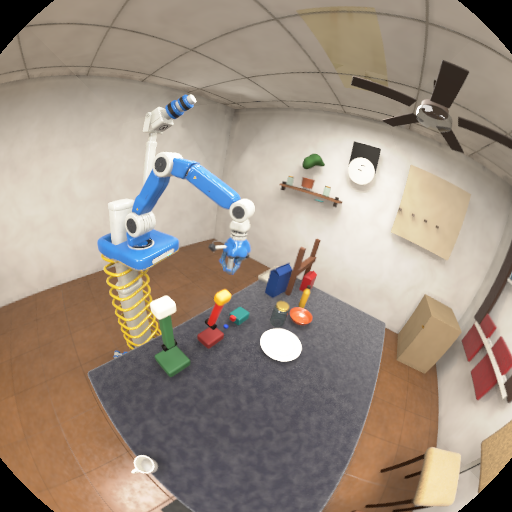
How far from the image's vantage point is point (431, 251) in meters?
1.74

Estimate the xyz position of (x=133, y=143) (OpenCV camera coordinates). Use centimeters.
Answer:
(-166.6, -153.0, 200.1)

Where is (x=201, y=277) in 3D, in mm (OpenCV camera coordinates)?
(-806, 318, 2820)

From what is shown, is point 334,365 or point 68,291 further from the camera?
point 68,291

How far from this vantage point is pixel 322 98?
1777 millimetres

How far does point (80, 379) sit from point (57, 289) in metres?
1.53

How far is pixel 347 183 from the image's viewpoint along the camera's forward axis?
2.35m

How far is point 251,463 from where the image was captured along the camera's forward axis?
18.36 inches

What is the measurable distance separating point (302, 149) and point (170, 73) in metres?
2.13

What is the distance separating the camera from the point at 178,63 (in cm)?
123.4

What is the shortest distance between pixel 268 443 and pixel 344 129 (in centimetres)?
319.4

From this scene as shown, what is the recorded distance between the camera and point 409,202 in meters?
1.79

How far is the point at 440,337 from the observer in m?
1.45

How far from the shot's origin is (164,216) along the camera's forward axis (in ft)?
9.78

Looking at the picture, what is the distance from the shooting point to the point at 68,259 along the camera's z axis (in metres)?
1.83

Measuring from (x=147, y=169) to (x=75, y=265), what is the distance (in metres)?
2.36

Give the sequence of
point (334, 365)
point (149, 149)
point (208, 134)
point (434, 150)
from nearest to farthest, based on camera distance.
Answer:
point (149, 149), point (334, 365), point (434, 150), point (208, 134)

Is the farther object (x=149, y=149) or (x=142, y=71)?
(x=142, y=71)

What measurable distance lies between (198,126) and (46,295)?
3.46 meters

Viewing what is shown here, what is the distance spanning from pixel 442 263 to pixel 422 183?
3.559ft

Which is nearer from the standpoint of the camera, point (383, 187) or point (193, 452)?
point (193, 452)

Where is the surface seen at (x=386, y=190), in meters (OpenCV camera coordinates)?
(1.685, -0.846, 2.052)

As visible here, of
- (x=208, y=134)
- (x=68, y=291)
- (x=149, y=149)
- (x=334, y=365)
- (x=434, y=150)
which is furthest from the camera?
(x=208, y=134)
